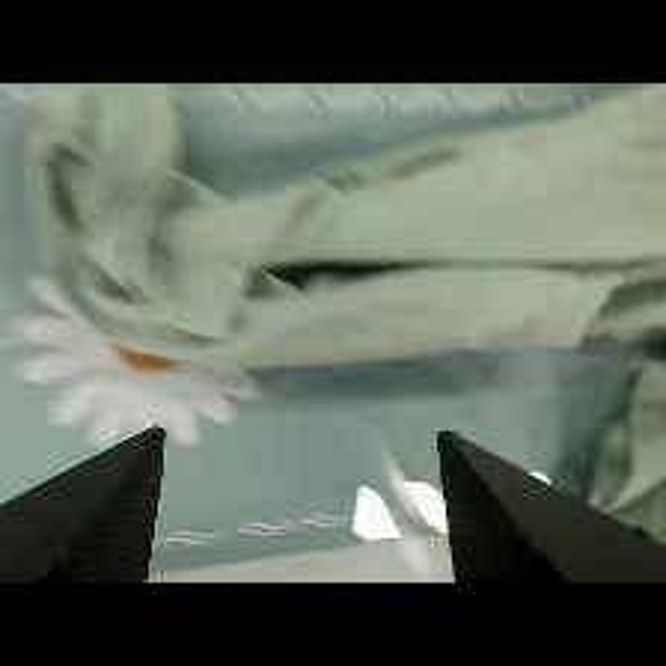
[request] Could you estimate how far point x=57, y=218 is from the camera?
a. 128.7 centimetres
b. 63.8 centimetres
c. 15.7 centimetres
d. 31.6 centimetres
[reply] d
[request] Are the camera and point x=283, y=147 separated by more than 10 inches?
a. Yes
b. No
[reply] a
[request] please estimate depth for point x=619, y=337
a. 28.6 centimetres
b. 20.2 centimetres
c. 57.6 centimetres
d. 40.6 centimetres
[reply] d
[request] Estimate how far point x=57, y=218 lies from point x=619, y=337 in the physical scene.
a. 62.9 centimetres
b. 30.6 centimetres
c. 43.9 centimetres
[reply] b
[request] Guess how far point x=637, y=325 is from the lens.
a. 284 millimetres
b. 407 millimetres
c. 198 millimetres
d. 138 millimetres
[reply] b
